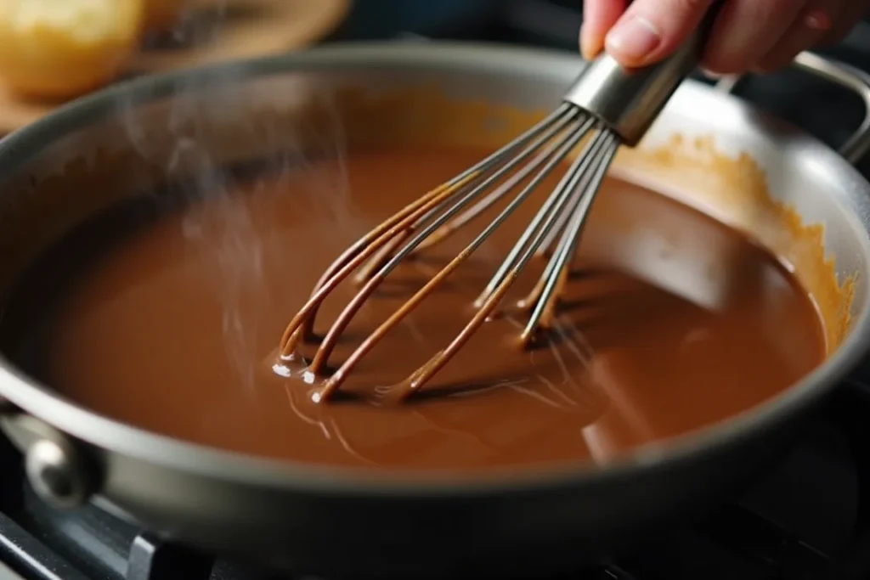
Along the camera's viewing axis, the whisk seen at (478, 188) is 40.9 cm out.
